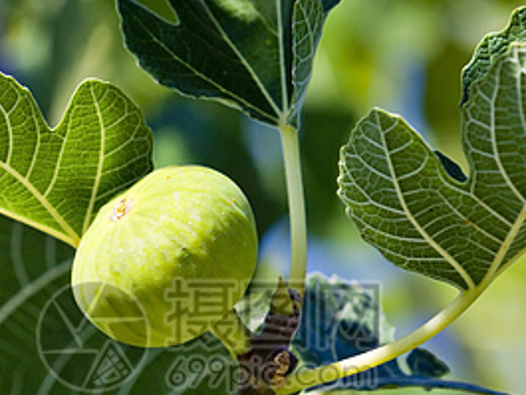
[request] The unripe fig fruit at 167,257 less wide than 6.6 cm?
[reply] Yes
